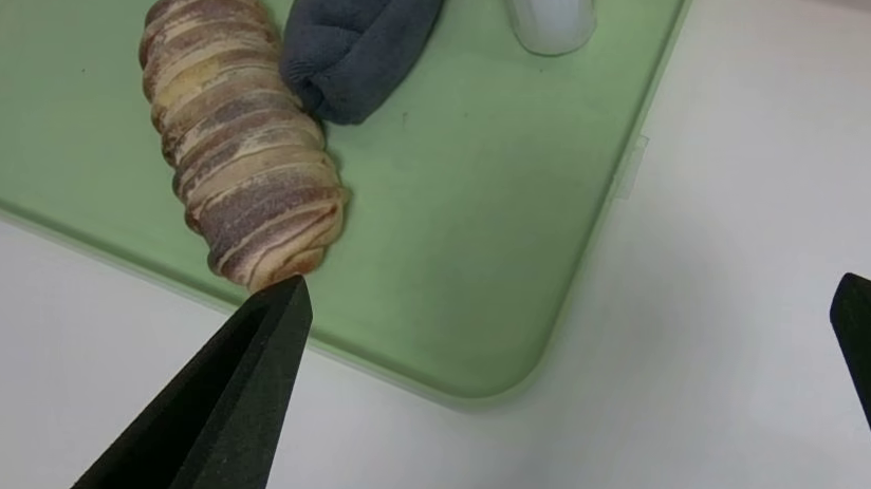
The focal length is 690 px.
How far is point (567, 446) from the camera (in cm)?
28.4
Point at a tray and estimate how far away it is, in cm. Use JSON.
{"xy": [483, 160], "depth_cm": 31.4}
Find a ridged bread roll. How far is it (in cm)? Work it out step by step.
Pixel: (262, 193)
Edges: (167, 161), (300, 106)
Apparent size = sqrt((300 - 167)**2 + (161 - 106)**2) = 144 px
Physical size ~ 6.3 cm
Distance = focal length * physical size / apparent size = 690 * 6.3 / 144 = 30.2 cm
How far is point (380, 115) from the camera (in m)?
0.327
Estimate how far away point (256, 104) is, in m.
0.293
